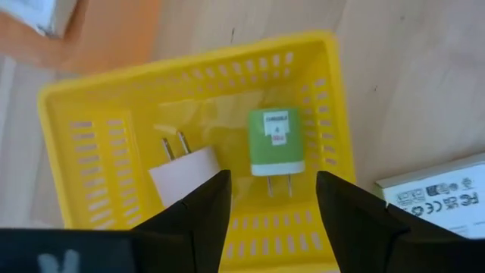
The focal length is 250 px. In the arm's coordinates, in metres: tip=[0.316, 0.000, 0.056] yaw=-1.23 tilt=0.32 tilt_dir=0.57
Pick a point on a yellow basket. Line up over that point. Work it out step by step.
Yellow basket: at (110, 112)
Spot straight below the gripper: (266, 169)
Gap right in the image ≈ -0.104 m
Gap up in the image ≈ 0.035 m
Image right, in the arm's axes = (cos(yaw), sin(yaw)) = (cos(-1.23), sin(-1.23)) = (0.334, -0.942)
Image up, in the arm's axes = (-sin(yaw), cos(yaw)) = (0.942, 0.334)
Move = gap right × image right + gap up × image up = -0.104 × (0.334, -0.942) + 0.035 × (0.942, 0.334) = (-0.002, 0.110) m
Target = tip + move = (0.316, 0.000) + (-0.002, 0.110) = (0.314, 0.110) m
Distance to move = √((-0.002)² + 0.110²) = 0.110 m
Lined up before moving (within 0.02 m)? 0.110 ≥ 0.02, so no
